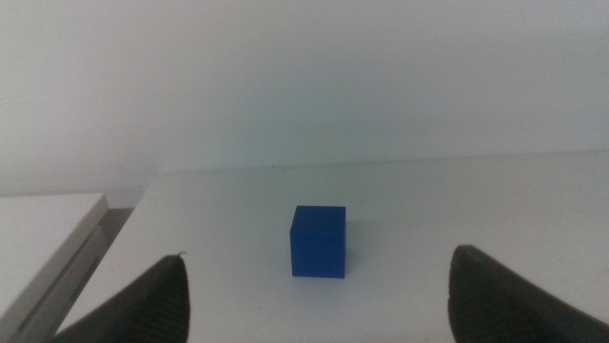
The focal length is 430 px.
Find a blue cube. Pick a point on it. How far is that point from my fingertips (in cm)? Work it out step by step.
Where the fingertips would meet: pixel (318, 284), depth ≈ 11.9 cm
Blue cube: pixel (318, 223), depth ≈ 40.6 cm
Ahead = object depth - fingertip depth = 40.6 - 11.9 = 28.7 cm
Right of the fingertips ≈ 0.9 cm
Down from the fingertips ≈ 1.8 cm
Total distance = √(ahead² + right² + down²) = √(28.7² + 0.9² + 1.8²) = 28.8 cm
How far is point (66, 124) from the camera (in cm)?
60.7
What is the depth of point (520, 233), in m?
0.464
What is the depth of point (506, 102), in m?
0.604
